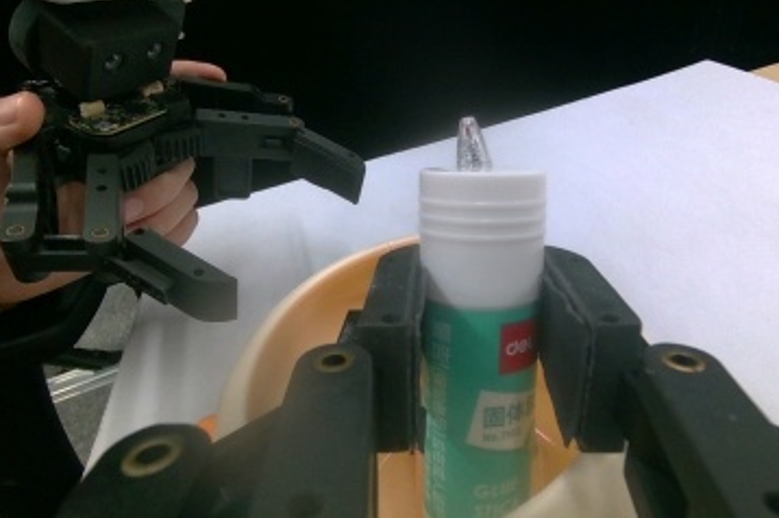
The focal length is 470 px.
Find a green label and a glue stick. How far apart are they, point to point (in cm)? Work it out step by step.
Green label: at (479, 347), depth ~ 8.9 cm
Glue stick: at (484, 207), depth ~ 8.5 cm
Offset in the image plane ~ 2.6 cm
Depth offset = 8.9 - 8.5 = 0.4 cm
Straight-line distance = sqrt(offset in the image plane**2 + depth offset**2) = sqrt(2.6**2 + 0.4**2) = 2.6 cm
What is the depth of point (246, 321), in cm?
27.6
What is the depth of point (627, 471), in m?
0.068
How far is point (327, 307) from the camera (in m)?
0.136
